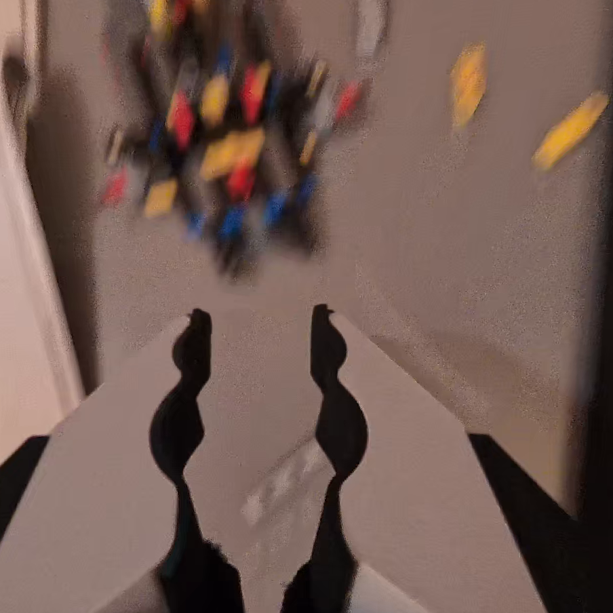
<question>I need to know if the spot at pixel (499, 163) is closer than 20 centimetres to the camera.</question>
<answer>No.</answer>
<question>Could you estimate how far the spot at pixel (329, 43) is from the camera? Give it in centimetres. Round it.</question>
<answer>25 centimetres.</answer>
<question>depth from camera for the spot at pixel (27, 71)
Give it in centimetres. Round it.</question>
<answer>24 centimetres.</answer>
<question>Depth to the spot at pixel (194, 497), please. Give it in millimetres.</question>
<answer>214 millimetres.</answer>
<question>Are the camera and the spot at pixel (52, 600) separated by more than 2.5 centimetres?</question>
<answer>Yes.</answer>
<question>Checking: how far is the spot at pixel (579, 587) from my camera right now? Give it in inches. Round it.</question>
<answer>3 inches.</answer>
